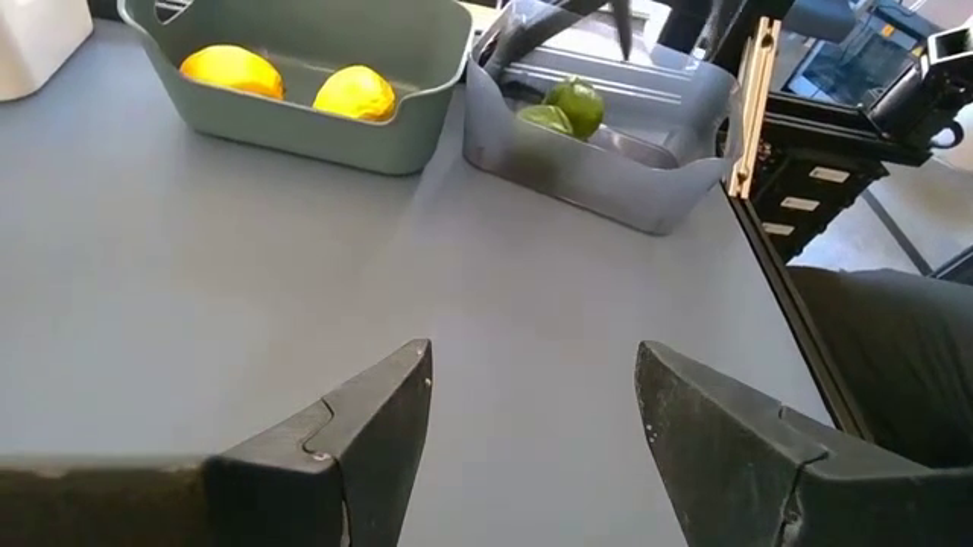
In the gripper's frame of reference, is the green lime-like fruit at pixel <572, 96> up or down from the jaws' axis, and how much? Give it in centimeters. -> 5.9 cm up.
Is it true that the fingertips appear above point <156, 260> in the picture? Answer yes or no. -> No.
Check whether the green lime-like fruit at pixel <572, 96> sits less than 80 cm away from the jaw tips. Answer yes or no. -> Yes.
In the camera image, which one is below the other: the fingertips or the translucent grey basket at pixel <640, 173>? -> The fingertips.
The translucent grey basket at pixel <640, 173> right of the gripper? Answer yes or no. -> Yes.
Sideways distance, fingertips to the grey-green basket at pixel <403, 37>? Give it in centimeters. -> 8.1 cm left.
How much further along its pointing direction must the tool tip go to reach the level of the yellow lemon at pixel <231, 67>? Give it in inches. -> 9.8 in.
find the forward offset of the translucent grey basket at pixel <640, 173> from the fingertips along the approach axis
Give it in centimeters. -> 24.9 cm.
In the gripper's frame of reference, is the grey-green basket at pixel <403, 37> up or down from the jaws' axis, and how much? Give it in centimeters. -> 10.3 cm up.
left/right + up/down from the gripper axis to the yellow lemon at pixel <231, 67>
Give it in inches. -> 7.1 in left / 3.0 in up.
